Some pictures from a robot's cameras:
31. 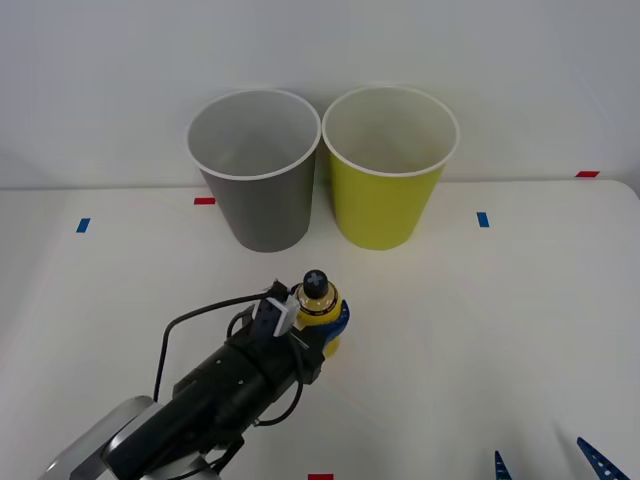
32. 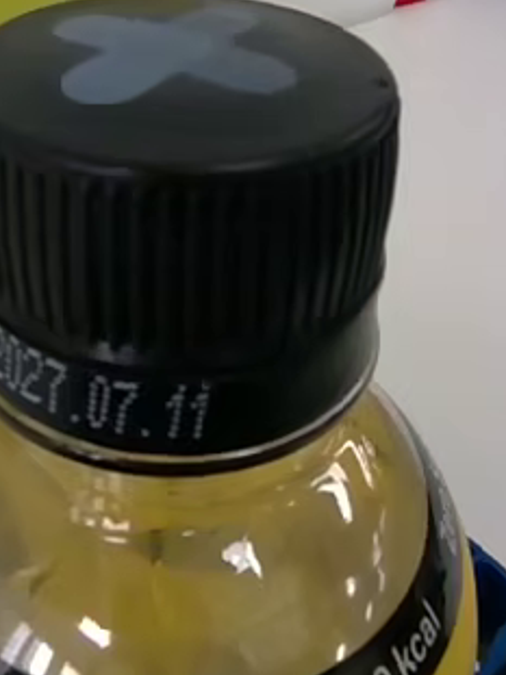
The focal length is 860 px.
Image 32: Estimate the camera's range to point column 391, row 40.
63 cm
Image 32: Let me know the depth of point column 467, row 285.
39 cm
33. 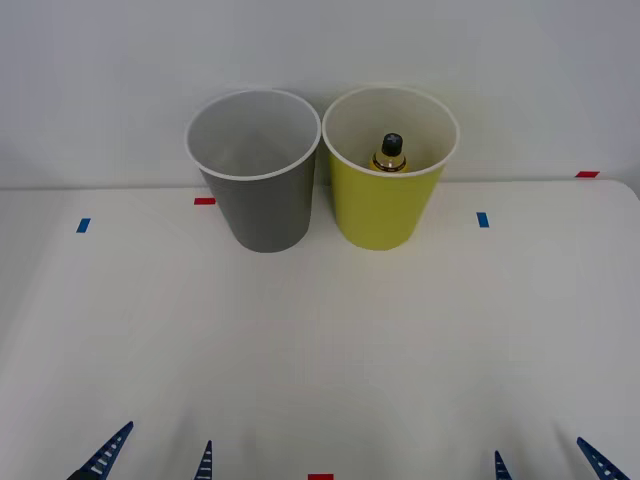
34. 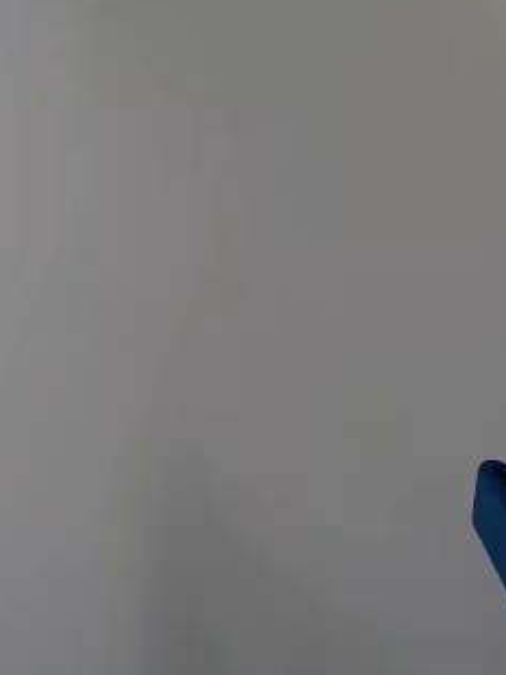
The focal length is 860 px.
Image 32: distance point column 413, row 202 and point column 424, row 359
12 cm
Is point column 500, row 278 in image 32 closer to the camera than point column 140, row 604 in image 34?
no
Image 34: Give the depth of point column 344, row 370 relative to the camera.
22 cm
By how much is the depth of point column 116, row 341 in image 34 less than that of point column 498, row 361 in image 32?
12 cm
